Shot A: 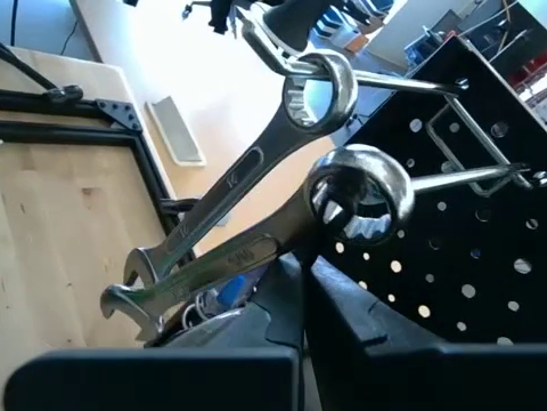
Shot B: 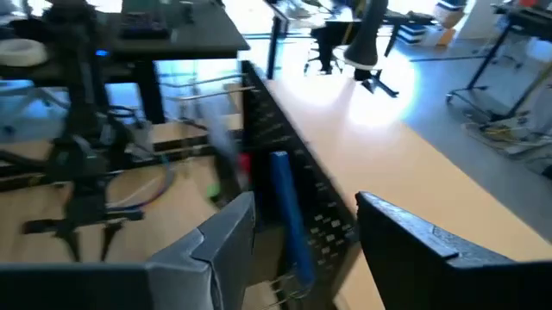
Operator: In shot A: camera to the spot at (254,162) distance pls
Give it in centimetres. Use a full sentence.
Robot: The distance from the camera to the spot at (254,162) is 11.7 centimetres.
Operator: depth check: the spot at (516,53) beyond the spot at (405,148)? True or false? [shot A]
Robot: true
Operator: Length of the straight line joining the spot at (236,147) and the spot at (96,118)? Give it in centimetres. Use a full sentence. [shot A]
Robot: The real-world distance between the spot at (236,147) and the spot at (96,118) is approximately 36.7 centimetres.
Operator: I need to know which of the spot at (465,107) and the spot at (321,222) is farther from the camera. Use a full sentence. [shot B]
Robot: Comparing the spot at (465,107) with the spot at (321,222), the object at greater depth is the spot at (465,107).
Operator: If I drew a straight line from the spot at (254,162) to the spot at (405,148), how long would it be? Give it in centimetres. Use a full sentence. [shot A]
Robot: Taking depth into account, the spot at (254,162) and the spot at (405,148) are 9.3 centimetres apart.
